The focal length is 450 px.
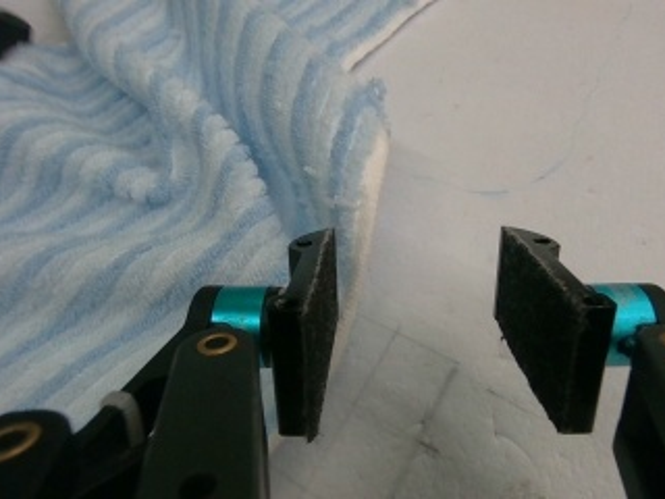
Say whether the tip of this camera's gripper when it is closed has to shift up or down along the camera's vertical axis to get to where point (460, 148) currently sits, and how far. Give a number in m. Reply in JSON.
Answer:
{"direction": "up", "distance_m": 0.046}

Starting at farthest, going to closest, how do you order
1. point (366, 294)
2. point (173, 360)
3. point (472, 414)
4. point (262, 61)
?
point (262, 61) > point (366, 294) > point (472, 414) > point (173, 360)

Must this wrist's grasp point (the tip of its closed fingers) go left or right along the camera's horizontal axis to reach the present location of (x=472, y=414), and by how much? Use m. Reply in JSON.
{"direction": "right", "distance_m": 0.019}

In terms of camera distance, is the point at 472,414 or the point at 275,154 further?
the point at 275,154

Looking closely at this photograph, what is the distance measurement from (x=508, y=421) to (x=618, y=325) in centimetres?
5.5

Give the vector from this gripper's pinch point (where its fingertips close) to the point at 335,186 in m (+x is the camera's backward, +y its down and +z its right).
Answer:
(-0.017, -0.024, -0.018)

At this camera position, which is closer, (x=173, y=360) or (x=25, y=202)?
(x=173, y=360)

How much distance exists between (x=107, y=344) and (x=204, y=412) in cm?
8.6

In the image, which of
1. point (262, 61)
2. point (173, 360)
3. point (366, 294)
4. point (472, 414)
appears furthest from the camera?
point (262, 61)

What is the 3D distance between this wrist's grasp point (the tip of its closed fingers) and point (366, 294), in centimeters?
3.3

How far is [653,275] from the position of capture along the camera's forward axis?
13.1cm

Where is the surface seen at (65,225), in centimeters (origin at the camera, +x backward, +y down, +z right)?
(-17.1, -0.9, -9.6)

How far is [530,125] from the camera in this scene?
175mm

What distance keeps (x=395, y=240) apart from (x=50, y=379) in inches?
4.14

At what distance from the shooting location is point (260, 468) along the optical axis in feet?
0.16

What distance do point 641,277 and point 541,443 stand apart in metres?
0.06

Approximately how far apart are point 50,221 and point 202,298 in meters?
0.12

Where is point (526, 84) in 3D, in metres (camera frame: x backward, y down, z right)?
(-0.190, -0.072, 0.085)

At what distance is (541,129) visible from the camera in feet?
0.57

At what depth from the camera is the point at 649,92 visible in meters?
0.18

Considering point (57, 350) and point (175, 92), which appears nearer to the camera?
point (57, 350)

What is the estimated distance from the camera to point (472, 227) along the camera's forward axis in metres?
0.15

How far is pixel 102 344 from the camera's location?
12.9cm

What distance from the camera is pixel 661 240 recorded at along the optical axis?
0.449ft

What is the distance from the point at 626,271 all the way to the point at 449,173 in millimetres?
68

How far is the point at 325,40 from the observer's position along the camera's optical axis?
0.23m

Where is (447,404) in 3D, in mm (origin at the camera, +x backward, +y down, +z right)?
(-120, 42, 31)
